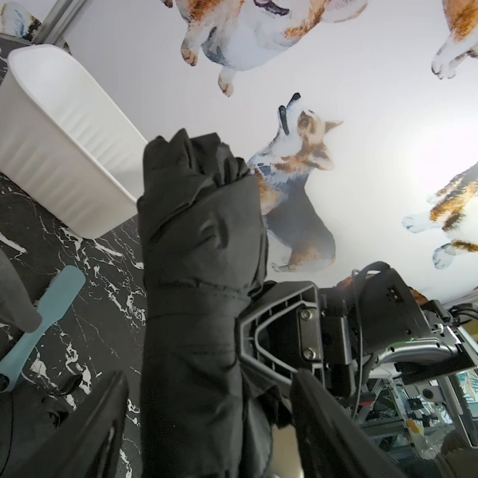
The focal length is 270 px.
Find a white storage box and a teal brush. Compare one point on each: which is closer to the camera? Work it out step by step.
White storage box: at (56, 136), depth ≈ 32.4 cm
Teal brush: at (66, 284), depth ≈ 35.8 cm
Compare the depths: 32.4 < 35.8
Closer to the camera: white storage box
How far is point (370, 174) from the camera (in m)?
0.599
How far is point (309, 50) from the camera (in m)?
0.540
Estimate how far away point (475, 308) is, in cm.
56.7
